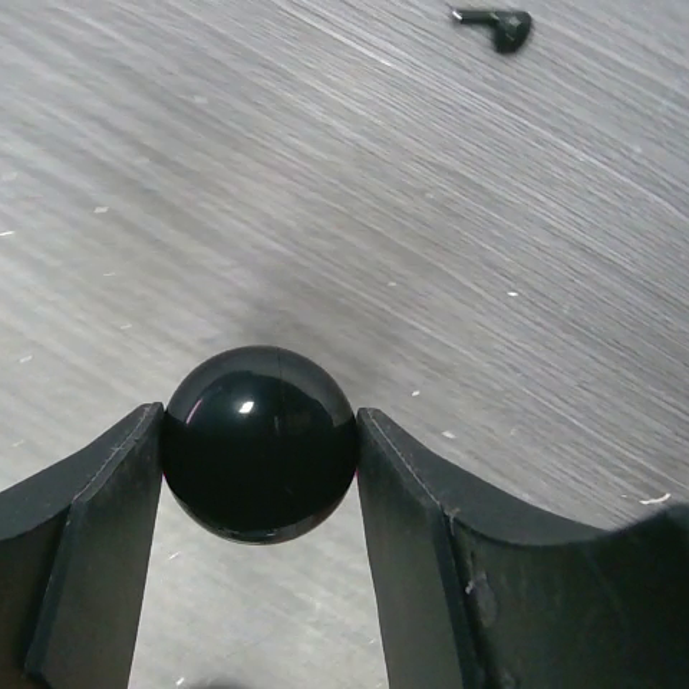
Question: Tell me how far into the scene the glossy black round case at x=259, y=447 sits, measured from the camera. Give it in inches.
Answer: 5.1 in

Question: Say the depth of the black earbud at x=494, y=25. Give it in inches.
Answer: 9.3 in

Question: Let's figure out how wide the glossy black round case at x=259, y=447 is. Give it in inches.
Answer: 1.9 in

